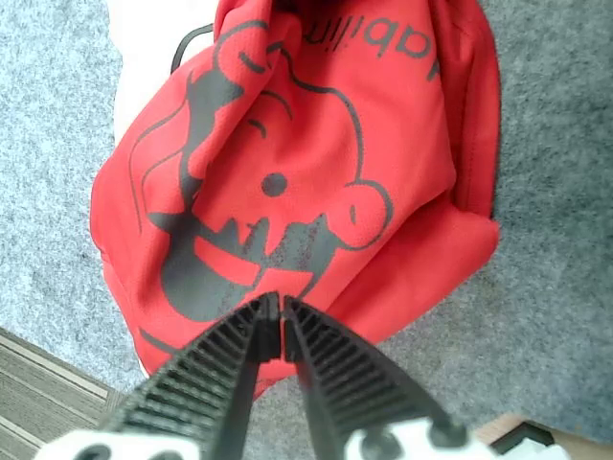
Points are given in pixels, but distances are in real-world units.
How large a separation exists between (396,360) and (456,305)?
0.148ft

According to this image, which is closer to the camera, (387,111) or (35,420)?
(387,111)

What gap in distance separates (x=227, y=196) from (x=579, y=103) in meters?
0.168

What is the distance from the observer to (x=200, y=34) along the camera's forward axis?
203 millimetres

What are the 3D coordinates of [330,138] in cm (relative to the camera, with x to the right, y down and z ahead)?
(1.0, -3.6, 16.6)

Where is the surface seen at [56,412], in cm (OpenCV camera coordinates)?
(-66.2, 48.4, 115.6)

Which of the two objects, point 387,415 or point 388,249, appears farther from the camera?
point 388,249

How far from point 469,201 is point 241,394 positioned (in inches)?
6.17

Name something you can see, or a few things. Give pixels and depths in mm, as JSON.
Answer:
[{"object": "red shirt", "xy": [286, 163], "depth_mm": 164}]

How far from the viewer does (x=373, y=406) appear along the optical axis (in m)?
0.085

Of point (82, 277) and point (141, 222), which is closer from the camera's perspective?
point (141, 222)

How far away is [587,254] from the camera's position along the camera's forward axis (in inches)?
8.03

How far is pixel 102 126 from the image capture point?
0.280 meters

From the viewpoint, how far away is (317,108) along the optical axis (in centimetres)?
17.3

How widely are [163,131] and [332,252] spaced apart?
0.080m

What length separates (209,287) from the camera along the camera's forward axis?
0.558ft

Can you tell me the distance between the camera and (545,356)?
0.211 meters

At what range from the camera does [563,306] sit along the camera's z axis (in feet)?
0.682
